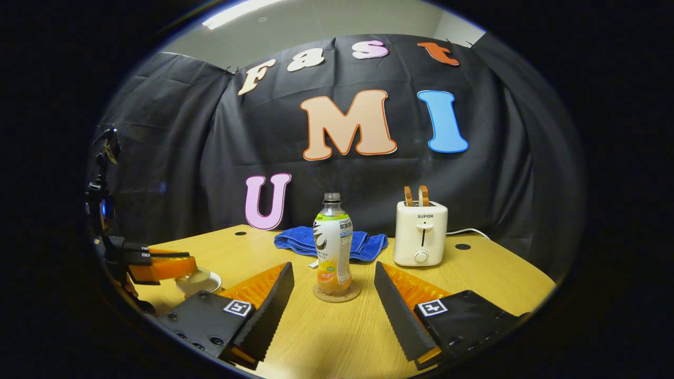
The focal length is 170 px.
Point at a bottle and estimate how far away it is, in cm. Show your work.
Pixel: (333, 247)
Edges: (315, 246), (351, 246)
Size in pixels = 351 - 315 = 36 px
Real size ≈ 6.3 cm
Depth = focal length · real size / size in pixels = 170 · 6.3 / 36 = 29.8 cm
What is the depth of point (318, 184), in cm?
75.5
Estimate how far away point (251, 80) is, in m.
0.865
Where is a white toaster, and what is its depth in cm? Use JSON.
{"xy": [421, 233], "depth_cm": 35.4}
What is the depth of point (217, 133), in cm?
87.9
